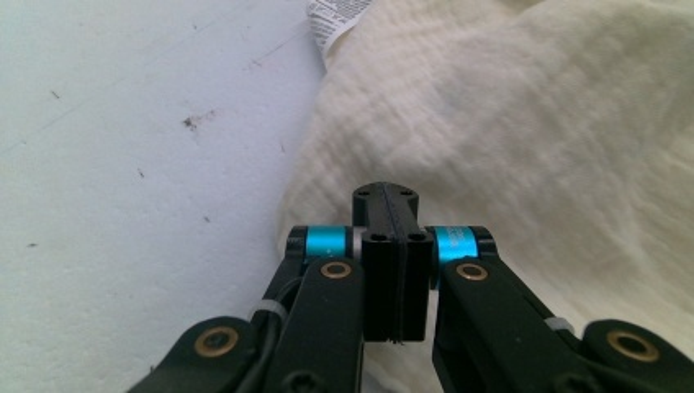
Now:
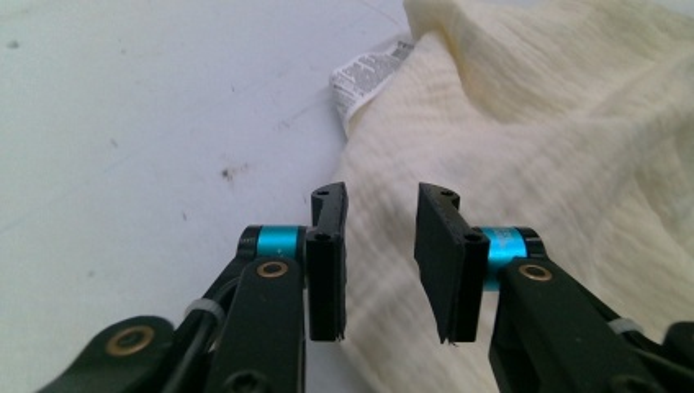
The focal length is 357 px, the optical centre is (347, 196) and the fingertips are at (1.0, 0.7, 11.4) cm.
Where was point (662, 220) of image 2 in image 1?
out of view
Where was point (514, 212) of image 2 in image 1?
[525, 154]
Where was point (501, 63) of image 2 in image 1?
out of view
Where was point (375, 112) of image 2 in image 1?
[352, 41]
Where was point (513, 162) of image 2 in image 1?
[526, 85]
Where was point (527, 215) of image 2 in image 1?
[542, 157]
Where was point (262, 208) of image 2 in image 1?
[233, 160]
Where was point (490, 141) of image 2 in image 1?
[499, 54]
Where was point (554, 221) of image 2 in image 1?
[576, 162]
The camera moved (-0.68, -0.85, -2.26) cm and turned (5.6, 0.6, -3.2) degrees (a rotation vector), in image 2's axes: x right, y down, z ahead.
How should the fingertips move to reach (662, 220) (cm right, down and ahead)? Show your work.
Same point in image 1: out of view, so can't triangulate
Estimated depth ~ 16.6 cm
Right of the camera ~ 14.8 cm
Down from the camera ~ 1.1 cm
Offset = (right, down, depth) - fingertips = (14.8, 1.1, 16.6) - (1.0, 0.7, 11.4) = (13.8, 0.4, 5.2) cm
Between the fingers? no
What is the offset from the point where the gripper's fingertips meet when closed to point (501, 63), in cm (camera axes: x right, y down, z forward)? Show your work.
Same point in image 1: out of view, so can't triangulate
Estimated depth ~ 18.4 cm
Right of the camera ~ 8.0 cm
Down from the camera ~ -7.0 cm
Offset = (right, down, depth) - fingertips = (8.0, -7.0, 18.4) - (1.0, 0.7, 11.4) = (7.0, -7.7, 7.0) cm
Between the fingers? no
